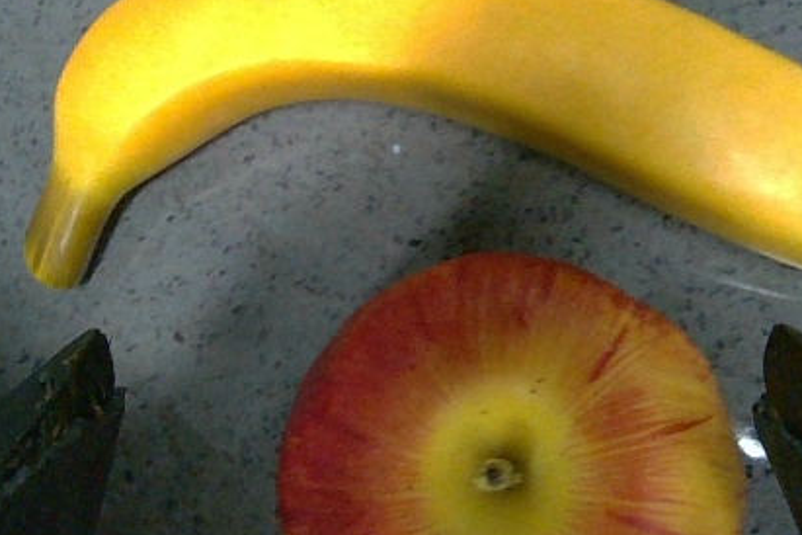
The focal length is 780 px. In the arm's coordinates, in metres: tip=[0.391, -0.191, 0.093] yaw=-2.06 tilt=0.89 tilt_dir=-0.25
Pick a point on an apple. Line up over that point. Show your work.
Apple: pixel (510, 467)
Spot straight below the gripper: (432, 347)
Gap right in the image: about 0.011 m
Gap up in the image: about -0.016 m
Image right, in the arm's axes = (cos(yaw), sin(yaw)) = (cos(-2.06), sin(-2.06)) = (-0.470, -0.883)
Image up, in the arm's axes = (-sin(yaw), cos(yaw)) = (0.883, -0.470)
Move = gap right * image right + gap up * image up = 0.011 * (-0.470, -0.883) + (-0.016) * (0.883, -0.470) = (-0.019, -0.002) m
Target = tip + move = (0.391, -0.191) + (-0.019, -0.002) = (0.372, -0.193) m
Distance to move = sqrt((-0.019)^2 + (-0.002)^2) = 0.019 m
Lined up before moving (within 0.02 m)? 0.019 < 0.02, so yes
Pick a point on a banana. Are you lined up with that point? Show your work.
Banana: pixel (510, 77)
Spot straight below the gripper: (432, 347)
Gap right in the image: about 0.012 m
Gap up in the image: about 0.054 m
Image right, in the arm's axes = (cos(yaw), sin(yaw)) = (cos(-2.06), sin(-2.06)) = (-0.470, -0.883)
Image up, in the arm's axes = (-sin(yaw), cos(yaw)) = (0.883, -0.470)
Move = gap right * image right + gap up * image up = 0.012 * (-0.470, -0.883) + 0.054 * (0.883, -0.470) = (0.042, -0.036) m
Target = tip + move = (0.391, -0.191) + (0.042, -0.036) = (0.433, -0.227) m
Distance to move = sqrt(0.042^2 + (-0.036)^2) = 0.055 m
Lined up (within 0.02 m)? 0.055 >= 0.02, so no
